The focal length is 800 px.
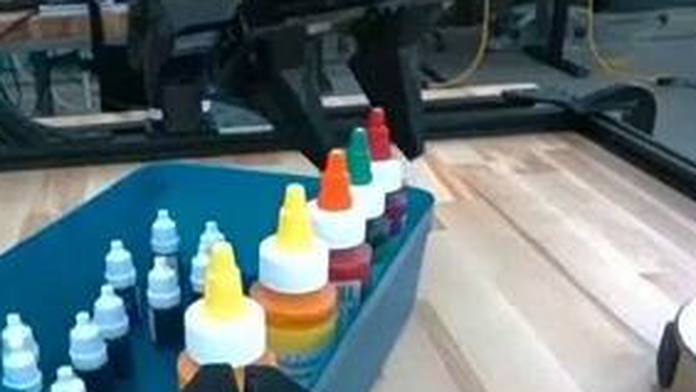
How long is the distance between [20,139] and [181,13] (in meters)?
0.391

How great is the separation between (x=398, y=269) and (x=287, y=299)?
0.096 meters

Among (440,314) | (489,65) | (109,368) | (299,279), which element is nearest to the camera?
(299,279)

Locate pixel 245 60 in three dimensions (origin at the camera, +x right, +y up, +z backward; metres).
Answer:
(-0.051, 0.066, -0.400)

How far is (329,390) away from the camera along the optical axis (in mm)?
297

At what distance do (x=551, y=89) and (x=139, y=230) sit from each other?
20.21 inches

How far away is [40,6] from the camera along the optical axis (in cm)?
157.5

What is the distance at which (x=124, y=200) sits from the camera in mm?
436

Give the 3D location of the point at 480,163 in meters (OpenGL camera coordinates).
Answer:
(0.106, 0.025, -0.716)

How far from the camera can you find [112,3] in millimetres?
1538

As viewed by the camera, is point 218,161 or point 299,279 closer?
point 299,279

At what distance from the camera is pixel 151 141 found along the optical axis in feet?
2.332

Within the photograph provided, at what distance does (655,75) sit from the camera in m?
3.958

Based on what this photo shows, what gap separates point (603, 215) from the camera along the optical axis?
2.010ft

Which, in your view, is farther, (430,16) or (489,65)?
(489,65)

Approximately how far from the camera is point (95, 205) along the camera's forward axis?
412mm

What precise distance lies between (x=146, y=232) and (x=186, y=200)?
0.037 meters

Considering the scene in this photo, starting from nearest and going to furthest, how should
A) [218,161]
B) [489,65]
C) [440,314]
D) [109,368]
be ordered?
[109,368] → [440,314] → [218,161] → [489,65]

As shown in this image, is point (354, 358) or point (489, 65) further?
point (489, 65)

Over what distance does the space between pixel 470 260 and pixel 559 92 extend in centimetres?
34.5

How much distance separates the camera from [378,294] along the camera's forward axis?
0.347 m

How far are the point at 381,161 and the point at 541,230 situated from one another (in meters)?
0.223

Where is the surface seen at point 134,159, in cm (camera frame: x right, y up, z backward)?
(-19.0, 3.4, -70.7)
